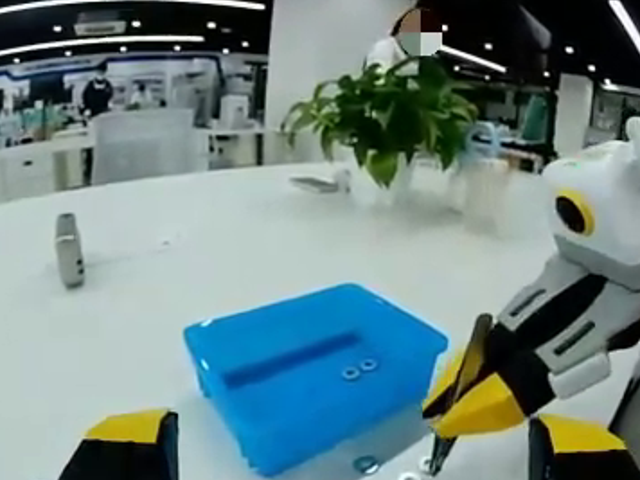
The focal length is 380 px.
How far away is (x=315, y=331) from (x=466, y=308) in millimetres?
196

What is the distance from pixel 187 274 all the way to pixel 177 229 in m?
0.189

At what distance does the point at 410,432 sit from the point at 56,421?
27.5 centimetres

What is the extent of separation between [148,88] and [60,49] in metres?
1.553

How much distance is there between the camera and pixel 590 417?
23.3 centimetres

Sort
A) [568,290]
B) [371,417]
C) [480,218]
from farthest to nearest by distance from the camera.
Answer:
[480,218]
[371,417]
[568,290]

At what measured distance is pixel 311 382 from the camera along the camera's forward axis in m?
0.295

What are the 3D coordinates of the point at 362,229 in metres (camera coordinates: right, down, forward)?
(0.076, -0.019, 0.679)

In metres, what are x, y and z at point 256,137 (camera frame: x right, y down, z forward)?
(-0.650, -1.019, 3.668)

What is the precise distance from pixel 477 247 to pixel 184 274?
46.9 cm

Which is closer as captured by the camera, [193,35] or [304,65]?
[304,65]

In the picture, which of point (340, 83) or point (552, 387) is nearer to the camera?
point (552, 387)

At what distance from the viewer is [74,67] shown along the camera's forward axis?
3.857m

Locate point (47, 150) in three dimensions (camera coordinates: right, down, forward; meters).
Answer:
(-1.784, -0.563, 1.944)

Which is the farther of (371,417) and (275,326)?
(275,326)

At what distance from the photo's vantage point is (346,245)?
0.601 m

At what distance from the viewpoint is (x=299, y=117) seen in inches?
30.65

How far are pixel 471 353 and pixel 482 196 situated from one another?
1.730 feet

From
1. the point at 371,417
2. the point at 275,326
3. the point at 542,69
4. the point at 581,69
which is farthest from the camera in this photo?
the point at 581,69

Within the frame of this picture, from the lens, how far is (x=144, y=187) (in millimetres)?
928

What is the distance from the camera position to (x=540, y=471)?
0.244 ft

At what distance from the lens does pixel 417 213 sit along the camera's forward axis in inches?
31.32

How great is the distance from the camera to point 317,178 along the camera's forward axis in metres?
1.065
